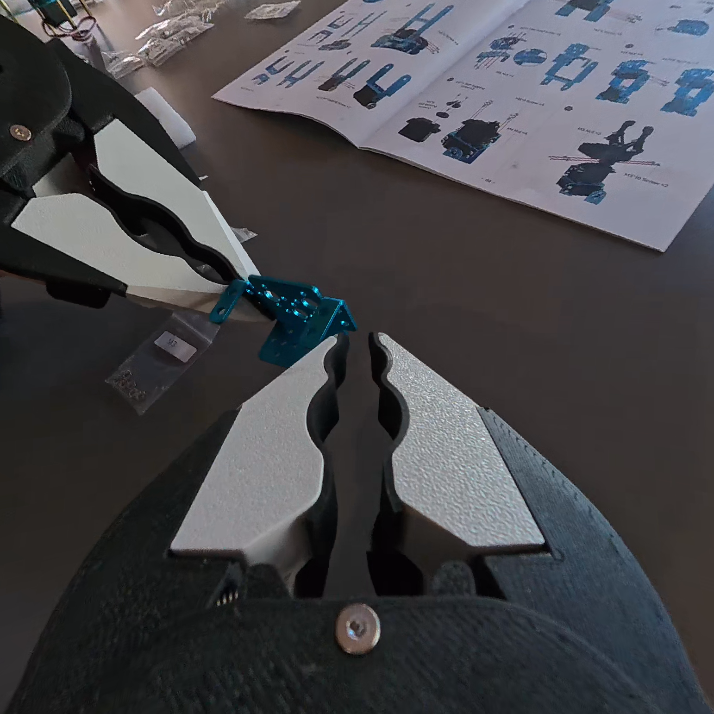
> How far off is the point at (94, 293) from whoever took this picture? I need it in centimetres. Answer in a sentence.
It's about 17.4 cm away.
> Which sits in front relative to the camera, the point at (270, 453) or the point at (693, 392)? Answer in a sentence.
Pretty sure it's the point at (270, 453).
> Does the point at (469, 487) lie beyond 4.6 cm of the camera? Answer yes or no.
Yes
